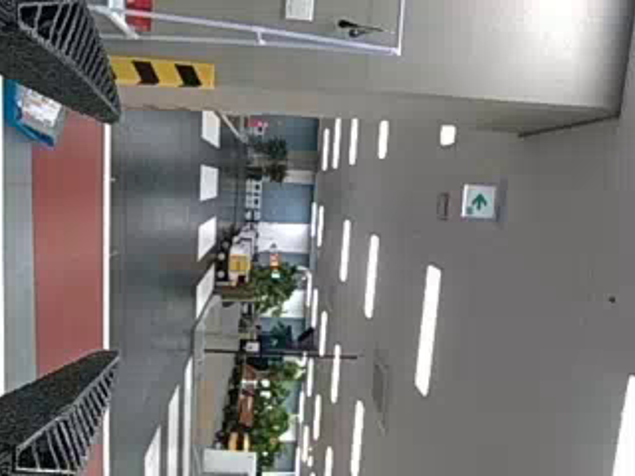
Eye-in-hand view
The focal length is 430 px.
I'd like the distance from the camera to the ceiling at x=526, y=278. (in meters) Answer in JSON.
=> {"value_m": 2.737}
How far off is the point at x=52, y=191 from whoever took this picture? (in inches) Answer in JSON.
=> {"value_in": 81.2}
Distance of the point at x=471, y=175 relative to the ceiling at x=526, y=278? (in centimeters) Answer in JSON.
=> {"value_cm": 112.2}
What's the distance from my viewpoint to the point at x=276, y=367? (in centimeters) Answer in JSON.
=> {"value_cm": 1338.6}
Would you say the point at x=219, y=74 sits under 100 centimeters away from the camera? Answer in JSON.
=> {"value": false}
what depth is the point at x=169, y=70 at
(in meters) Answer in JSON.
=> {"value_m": 1.859}
